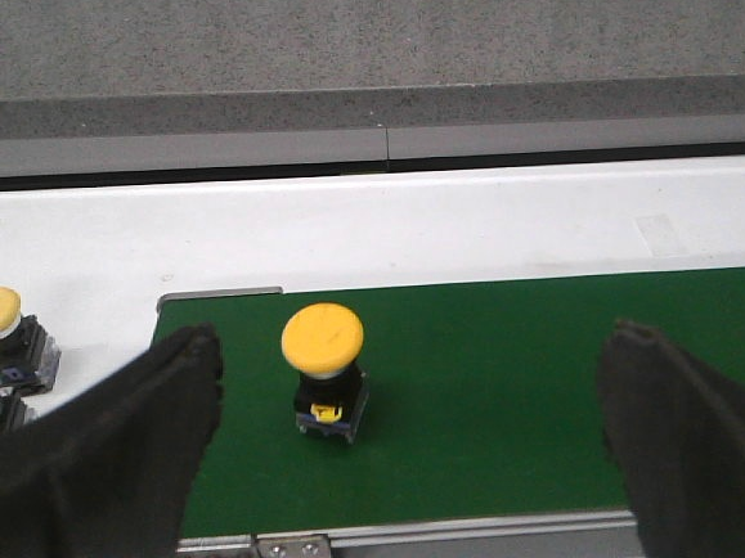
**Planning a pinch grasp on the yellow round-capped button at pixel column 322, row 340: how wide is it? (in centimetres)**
3.8 centimetres.

